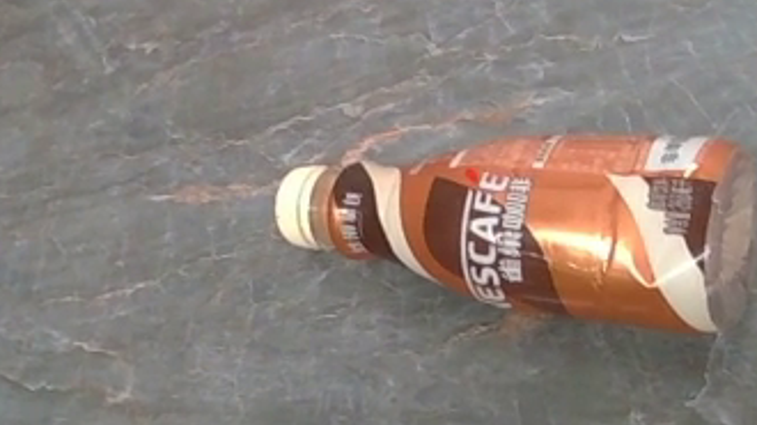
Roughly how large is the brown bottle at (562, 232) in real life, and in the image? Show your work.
Physical span: about 16.2 cm
Edges: (280, 227), (752, 236)
Apparent span = sqrt((752 - 280)^2 + (236 - 227)^2) = 472 px
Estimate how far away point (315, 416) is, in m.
0.318
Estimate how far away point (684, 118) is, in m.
0.340
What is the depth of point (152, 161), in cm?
43.6
